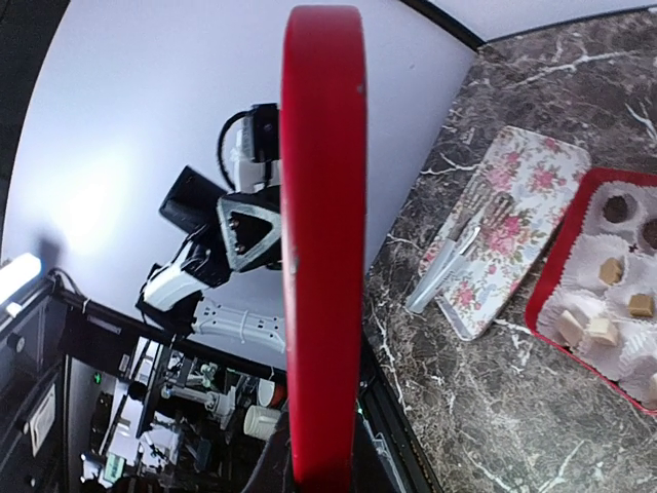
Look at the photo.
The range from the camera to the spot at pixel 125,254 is 77.0 centimeters.
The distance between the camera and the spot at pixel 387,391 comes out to 56.0 centimeters.
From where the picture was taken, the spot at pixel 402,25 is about 68.8 centimeters away.
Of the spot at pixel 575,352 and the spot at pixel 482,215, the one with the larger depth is the spot at pixel 482,215.
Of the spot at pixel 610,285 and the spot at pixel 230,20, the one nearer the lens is the spot at pixel 610,285.
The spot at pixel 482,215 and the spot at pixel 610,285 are 26.1 centimeters apart.
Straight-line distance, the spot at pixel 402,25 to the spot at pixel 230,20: 39.0 centimeters.
